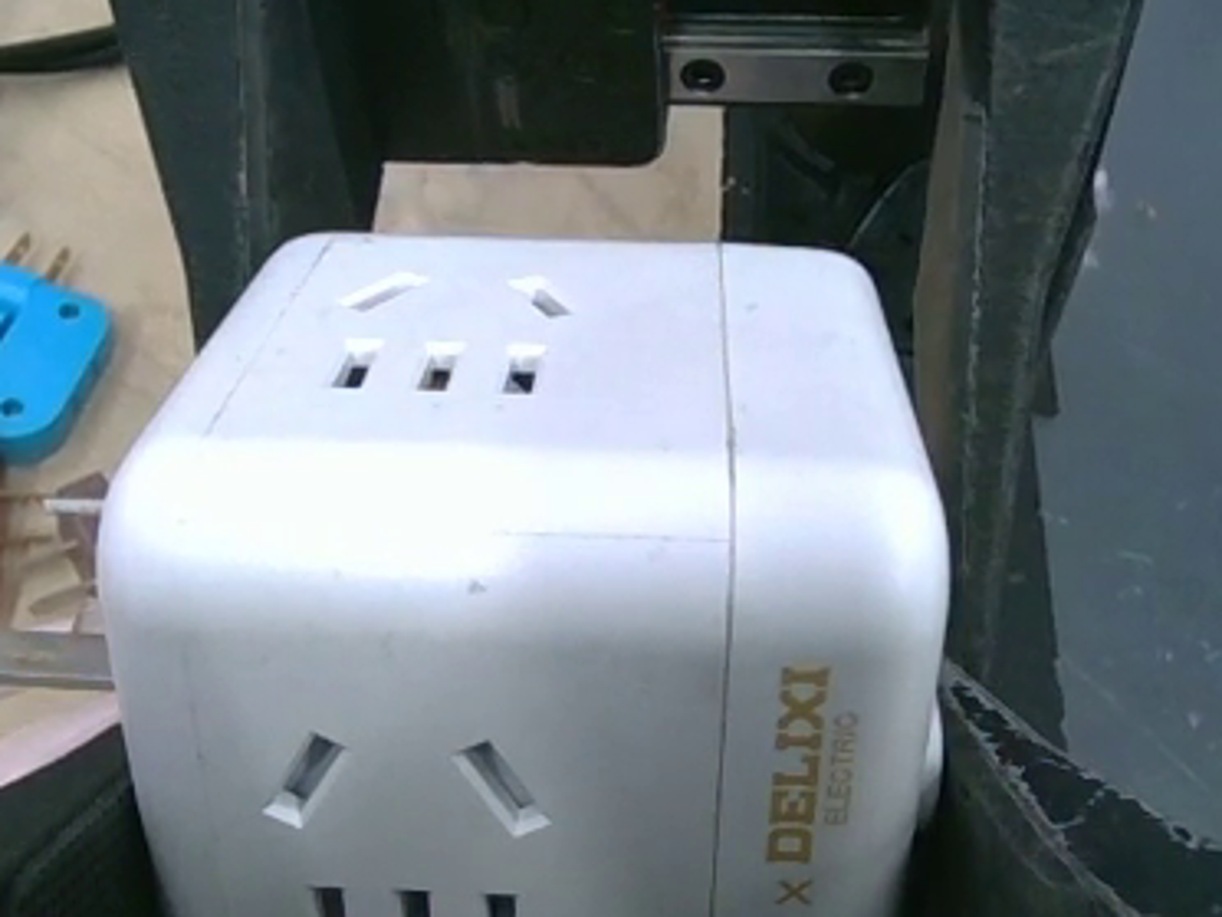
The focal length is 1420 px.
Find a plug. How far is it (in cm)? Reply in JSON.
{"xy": [530, 550], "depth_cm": 9.1}
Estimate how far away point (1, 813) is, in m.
0.10
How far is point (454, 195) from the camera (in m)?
0.49
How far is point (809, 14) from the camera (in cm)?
18.6
